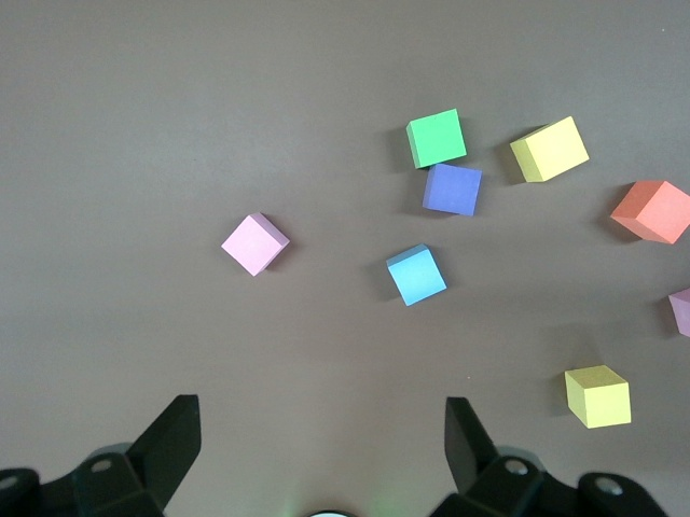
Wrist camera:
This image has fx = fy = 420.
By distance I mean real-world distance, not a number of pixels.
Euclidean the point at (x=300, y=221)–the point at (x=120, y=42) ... 35.9 cm
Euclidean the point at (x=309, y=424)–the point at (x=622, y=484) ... 63.4 cm
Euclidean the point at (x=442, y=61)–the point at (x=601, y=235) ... 33.8 cm
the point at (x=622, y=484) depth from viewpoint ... 9.5 cm
